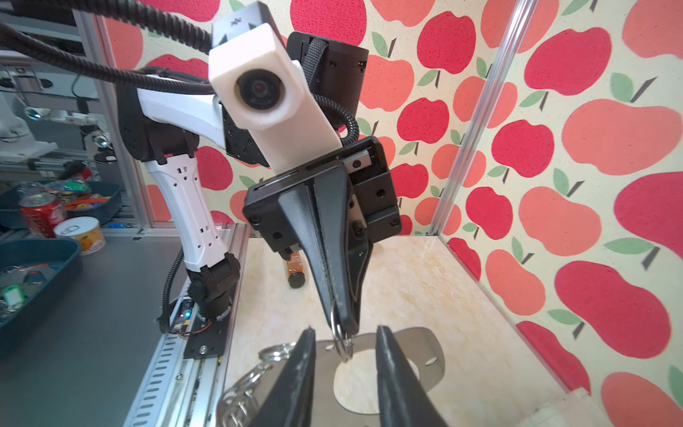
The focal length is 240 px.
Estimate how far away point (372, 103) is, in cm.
71.6
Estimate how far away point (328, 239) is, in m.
0.124
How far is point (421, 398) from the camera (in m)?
0.063
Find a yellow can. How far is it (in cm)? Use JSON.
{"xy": [79, 228], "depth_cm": 59.2}
